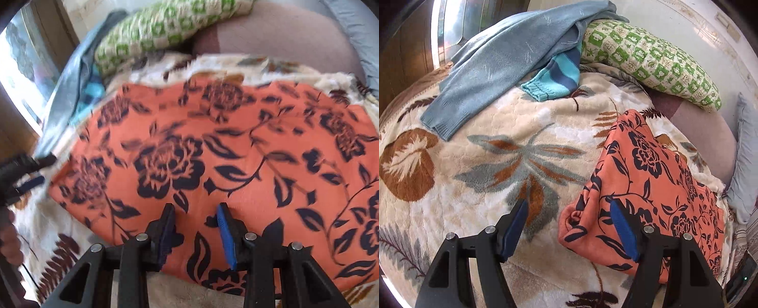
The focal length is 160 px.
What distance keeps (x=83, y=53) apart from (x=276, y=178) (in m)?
0.58

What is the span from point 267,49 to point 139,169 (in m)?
0.43

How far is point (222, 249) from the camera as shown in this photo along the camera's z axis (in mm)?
100

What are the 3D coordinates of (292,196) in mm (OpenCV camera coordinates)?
(87, 34, 107)

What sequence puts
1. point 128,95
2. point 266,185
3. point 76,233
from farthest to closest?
point 128,95 → point 76,233 → point 266,185

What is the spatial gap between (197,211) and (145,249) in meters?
0.06

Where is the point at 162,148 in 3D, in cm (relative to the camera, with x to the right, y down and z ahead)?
(-2.8, -0.6, 16.3)

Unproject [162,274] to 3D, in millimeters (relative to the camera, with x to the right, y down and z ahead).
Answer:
(-24, 100, 102)

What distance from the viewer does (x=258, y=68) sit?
0.966 feet

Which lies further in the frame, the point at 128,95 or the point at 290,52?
the point at 290,52

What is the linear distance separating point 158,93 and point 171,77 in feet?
0.46

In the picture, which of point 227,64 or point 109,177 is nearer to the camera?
point 109,177

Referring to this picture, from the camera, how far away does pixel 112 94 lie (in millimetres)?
351

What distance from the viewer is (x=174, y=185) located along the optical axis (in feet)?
0.45

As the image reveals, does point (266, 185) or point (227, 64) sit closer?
point (266, 185)

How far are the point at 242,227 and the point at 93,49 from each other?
1.925 ft

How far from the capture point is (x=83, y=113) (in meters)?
0.34

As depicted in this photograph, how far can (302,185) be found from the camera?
0.358 feet

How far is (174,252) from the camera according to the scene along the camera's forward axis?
10.6 cm

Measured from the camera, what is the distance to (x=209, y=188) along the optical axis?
0.13 metres

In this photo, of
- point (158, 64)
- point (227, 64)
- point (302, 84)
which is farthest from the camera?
point (158, 64)

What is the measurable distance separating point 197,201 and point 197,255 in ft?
0.15

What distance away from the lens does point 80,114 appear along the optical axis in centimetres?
34.6
